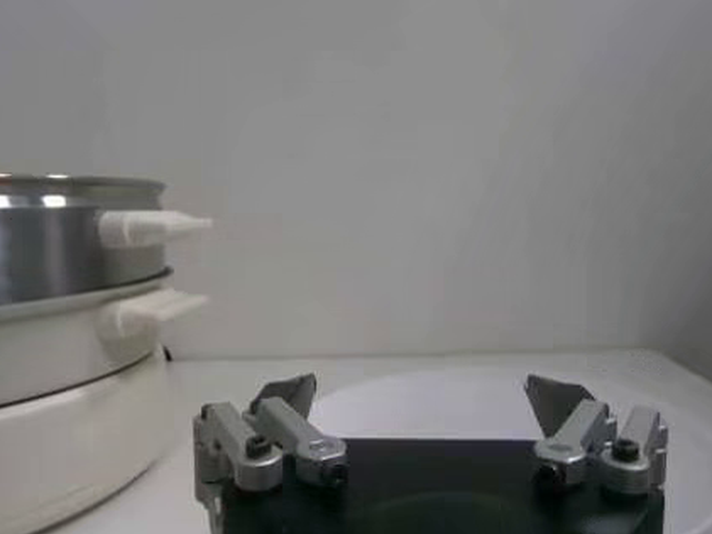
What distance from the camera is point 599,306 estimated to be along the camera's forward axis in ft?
2.36

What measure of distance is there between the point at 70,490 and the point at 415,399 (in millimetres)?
280

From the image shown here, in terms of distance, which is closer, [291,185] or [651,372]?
[651,372]

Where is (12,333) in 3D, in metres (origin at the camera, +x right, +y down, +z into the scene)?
(-0.196, 0.038, 0.331)

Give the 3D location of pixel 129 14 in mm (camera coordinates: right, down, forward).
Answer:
(-280, -314, 701)

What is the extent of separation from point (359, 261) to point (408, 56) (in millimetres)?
266

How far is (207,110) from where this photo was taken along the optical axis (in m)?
0.71

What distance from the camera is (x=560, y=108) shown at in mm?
683

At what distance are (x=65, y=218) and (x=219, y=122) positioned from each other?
0.40 meters

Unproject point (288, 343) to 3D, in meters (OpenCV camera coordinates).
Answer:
(-0.088, 0.102, 0.750)

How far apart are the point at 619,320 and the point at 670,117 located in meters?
0.27

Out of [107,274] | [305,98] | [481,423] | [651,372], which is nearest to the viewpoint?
[107,274]

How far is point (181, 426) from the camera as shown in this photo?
1.729 feet

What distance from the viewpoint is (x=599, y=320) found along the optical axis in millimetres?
721

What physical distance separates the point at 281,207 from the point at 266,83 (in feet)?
0.51

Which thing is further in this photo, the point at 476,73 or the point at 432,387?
the point at 476,73

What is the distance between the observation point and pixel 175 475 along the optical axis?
43.3 cm

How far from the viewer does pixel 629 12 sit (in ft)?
2.16

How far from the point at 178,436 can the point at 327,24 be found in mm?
501

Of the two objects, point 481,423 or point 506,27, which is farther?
point 506,27

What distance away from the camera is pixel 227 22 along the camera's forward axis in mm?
693

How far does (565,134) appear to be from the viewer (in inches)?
27.06

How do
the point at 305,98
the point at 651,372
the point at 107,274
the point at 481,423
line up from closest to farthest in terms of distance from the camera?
1. the point at 107,274
2. the point at 481,423
3. the point at 651,372
4. the point at 305,98
